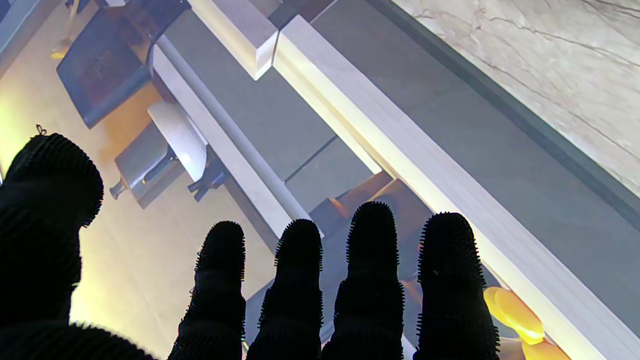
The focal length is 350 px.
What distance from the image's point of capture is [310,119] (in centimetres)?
42.4

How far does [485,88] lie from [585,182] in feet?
0.423

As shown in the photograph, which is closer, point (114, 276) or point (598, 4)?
point (598, 4)

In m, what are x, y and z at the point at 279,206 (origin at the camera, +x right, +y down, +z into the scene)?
(-0.050, 0.032, 0.410)

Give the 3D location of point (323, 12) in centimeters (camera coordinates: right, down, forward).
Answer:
(0.3, -21.4, 45.1)

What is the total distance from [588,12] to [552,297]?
0.811 ft

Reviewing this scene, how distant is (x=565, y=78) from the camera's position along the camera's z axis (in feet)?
0.925

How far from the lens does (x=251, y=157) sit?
43.1 cm

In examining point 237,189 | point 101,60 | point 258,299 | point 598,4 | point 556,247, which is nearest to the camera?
point 598,4

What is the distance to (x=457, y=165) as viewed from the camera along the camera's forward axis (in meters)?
0.380

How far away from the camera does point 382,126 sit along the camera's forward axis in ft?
1.322

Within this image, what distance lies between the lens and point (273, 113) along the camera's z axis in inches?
17.20

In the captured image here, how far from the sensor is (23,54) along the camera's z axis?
599 millimetres

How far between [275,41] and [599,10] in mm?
342

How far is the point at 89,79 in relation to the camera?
0.533 metres

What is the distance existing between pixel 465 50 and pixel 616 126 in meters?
0.156

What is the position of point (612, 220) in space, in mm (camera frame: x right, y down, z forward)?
(264, 37, 345)

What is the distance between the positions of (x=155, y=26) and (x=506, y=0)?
0.477 meters

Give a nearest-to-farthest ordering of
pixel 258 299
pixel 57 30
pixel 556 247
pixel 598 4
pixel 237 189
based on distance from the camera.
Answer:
pixel 598 4, pixel 556 247, pixel 258 299, pixel 237 189, pixel 57 30

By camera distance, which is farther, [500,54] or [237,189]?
[237,189]

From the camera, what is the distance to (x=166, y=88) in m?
0.486

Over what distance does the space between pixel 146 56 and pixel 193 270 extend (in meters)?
0.336

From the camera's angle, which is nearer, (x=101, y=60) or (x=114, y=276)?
(x=114, y=276)
